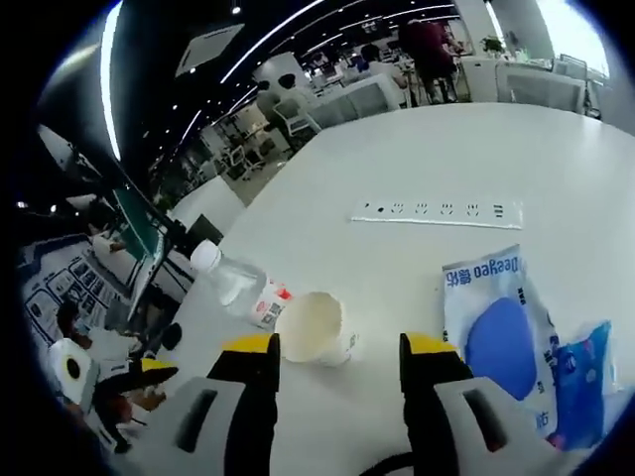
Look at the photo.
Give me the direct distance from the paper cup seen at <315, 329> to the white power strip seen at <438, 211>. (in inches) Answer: 10.3
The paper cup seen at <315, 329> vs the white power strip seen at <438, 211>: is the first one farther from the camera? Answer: No
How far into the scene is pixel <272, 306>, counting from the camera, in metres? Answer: 0.203
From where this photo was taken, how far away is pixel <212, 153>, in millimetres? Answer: 4335
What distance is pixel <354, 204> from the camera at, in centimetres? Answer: 42.6
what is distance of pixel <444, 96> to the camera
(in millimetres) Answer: 1754
